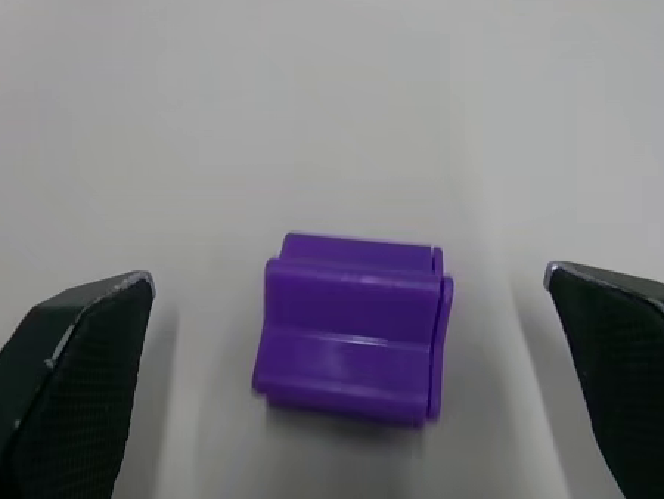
Is the camera closer to point (x=478, y=244) than to point (x=266, y=486)? Answer: No.
Which is the far one, point (x=222, y=377) or point (x=105, y=487)? Answer: Point (x=222, y=377).
Depth of point (x=167, y=433) from the viewer? Answer: 10.7 cm.
How distant is point (x=478, y=244) from point (x=266, y=486)? Answer: 7.0 cm.
Please report the distance between the lens and point (x=15, y=451). Answer: 5.5 cm.
I'd like the distance from the camera to point (x=92, y=306). Answer: 7.3 cm.
How distant is point (x=105, y=487) from point (x=222, y=377)? Answer: 3.8 cm.
